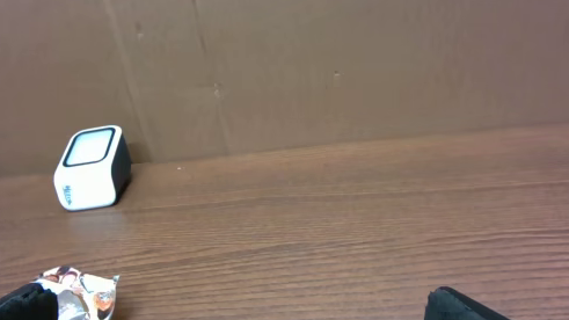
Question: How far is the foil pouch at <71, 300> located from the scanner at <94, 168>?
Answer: approx 9.4 in

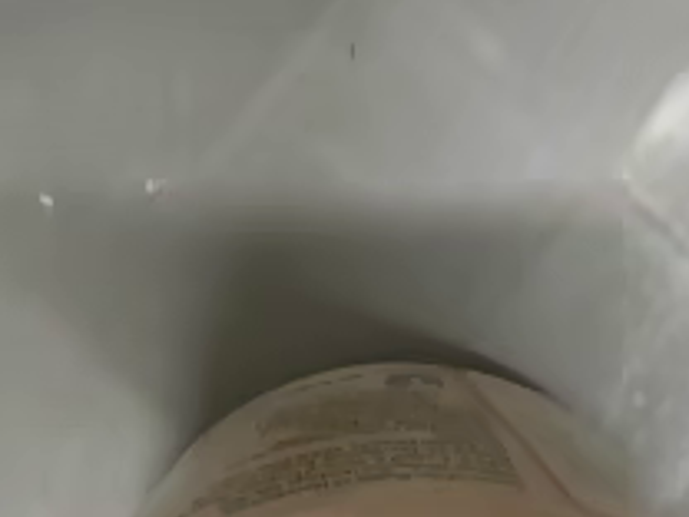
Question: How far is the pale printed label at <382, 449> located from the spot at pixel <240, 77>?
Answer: approx 2.1 in

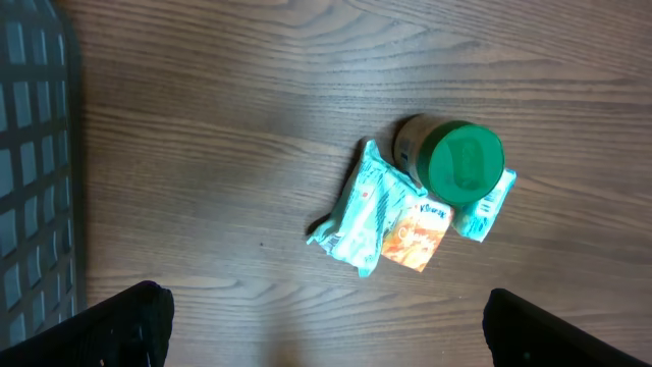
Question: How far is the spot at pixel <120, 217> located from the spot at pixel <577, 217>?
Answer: approx 19.8 in

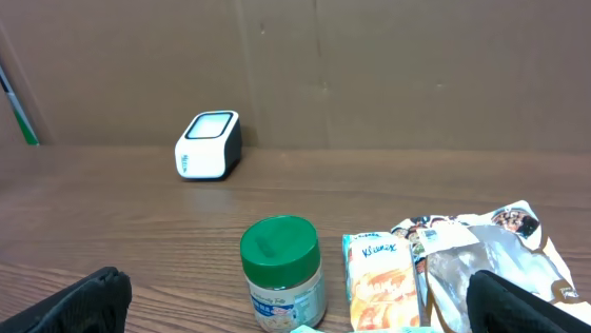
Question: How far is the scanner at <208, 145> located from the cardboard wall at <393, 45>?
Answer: approx 13.3 in

